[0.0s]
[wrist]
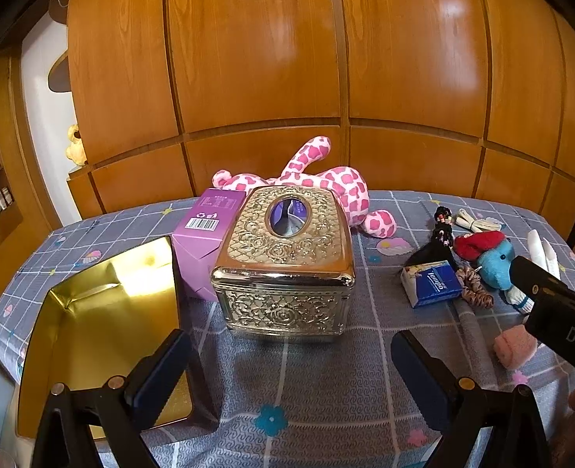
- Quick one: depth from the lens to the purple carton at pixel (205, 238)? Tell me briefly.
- It's roughly 24 cm from the lens.
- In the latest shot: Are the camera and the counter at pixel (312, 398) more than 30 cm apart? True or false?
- false
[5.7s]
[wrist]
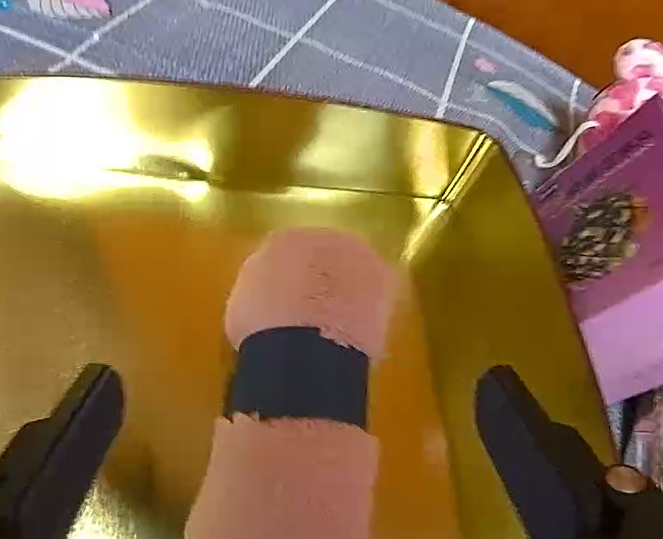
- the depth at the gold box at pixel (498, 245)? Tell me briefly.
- About 23 cm.
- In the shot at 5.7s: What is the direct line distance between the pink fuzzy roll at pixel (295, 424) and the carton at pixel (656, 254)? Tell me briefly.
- approx 14 cm
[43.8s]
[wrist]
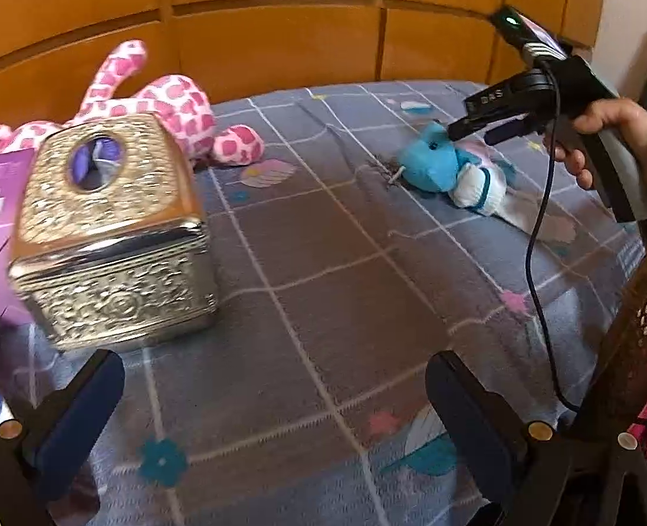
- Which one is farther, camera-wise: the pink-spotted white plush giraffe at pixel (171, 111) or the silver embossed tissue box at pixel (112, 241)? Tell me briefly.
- Farther: the pink-spotted white plush giraffe
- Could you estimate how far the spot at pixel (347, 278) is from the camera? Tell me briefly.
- About 29 cm.
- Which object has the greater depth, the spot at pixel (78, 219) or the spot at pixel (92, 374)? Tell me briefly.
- The spot at pixel (78, 219) is the farther one.
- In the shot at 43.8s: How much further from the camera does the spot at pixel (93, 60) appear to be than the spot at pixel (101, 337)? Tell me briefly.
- I'd say 19 cm.
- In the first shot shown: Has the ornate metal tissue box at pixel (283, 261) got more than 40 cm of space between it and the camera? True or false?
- false
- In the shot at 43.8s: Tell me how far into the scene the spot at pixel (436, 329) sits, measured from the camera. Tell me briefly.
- Roughly 26 cm from the viewpoint.
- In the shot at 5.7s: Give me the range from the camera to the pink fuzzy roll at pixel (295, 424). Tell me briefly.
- I'd estimate 14 cm.
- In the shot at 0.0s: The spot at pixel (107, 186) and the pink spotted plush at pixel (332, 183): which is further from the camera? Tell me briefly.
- The farther one is the spot at pixel (107, 186).
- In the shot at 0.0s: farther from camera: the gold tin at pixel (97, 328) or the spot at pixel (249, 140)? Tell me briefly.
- The spot at pixel (249, 140), I'd say.
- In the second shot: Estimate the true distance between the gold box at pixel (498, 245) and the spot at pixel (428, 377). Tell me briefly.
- Close to 7 cm.
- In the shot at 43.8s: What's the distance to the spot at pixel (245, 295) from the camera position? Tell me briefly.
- Looks like 27 cm.
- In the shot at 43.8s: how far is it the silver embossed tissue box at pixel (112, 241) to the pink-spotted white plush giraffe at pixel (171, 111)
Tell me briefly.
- My estimate is 18 cm.
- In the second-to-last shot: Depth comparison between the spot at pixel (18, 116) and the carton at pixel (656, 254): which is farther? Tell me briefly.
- The spot at pixel (18, 116) is further away.
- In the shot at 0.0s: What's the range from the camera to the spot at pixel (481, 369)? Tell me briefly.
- Around 17 cm.
